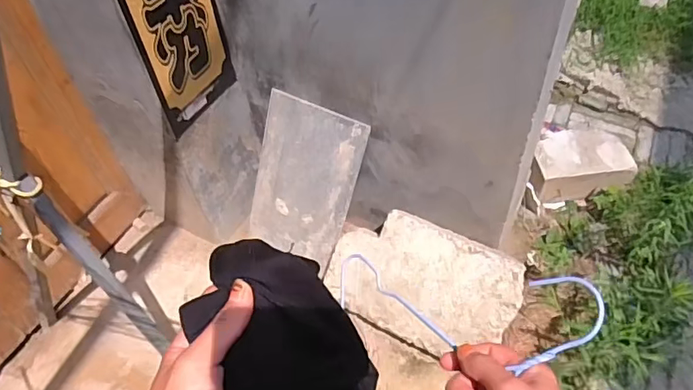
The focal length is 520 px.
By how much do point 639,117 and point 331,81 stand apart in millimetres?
1353

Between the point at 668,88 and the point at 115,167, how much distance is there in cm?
203.2

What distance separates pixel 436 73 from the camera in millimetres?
1034

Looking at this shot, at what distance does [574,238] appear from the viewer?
1.573 m

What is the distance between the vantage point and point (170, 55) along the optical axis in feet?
3.603

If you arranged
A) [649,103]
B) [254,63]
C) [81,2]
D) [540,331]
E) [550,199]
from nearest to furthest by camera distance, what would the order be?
1. [81,2]
2. [254,63]
3. [540,331]
4. [550,199]
5. [649,103]

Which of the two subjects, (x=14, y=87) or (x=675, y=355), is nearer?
(x=14, y=87)

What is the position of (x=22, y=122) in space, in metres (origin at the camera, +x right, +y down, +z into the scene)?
(-0.717, -0.160, 1.139)

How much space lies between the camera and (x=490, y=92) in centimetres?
98.9

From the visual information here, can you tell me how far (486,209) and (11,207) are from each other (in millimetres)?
982

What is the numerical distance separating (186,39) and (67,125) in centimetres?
38.3

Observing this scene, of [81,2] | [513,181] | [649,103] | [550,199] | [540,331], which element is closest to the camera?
[81,2]

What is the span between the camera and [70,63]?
116.8cm

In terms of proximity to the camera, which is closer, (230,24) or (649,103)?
(230,24)

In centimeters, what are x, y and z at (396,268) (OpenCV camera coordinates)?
(12.6, 18.7, 130.5)

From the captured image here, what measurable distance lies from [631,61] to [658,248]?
104.9 cm

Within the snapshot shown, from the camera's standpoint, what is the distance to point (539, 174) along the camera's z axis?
157.2 cm

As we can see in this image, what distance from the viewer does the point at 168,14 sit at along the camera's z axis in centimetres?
106.0

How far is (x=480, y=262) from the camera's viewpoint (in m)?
1.264

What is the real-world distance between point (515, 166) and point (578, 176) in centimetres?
59.6

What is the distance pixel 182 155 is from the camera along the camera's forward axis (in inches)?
48.74

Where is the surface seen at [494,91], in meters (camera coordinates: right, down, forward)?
(0.282, -0.197, 0.983)
